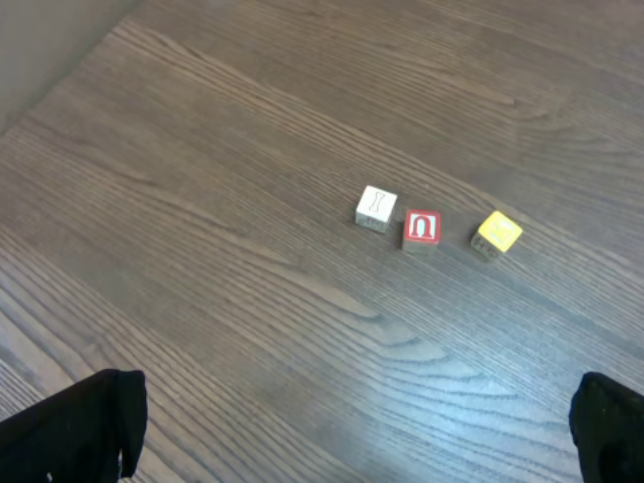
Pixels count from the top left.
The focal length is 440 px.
left or right for the cream-white cube at column 376, row 205

Right

Under 700 mm from my fingertips to the red-marked cube at column 420, row 239? Answer yes or no.

Yes

Does the yellow block lie left or right of the jaws?

Right

After going 400 mm forward, am I still short of the cream-white cube at column 376, row 205? Answer yes or no.

No

how far in front of the tool tip is the yellow block, along the approach
Roughly is fine.

Approx. 281 mm

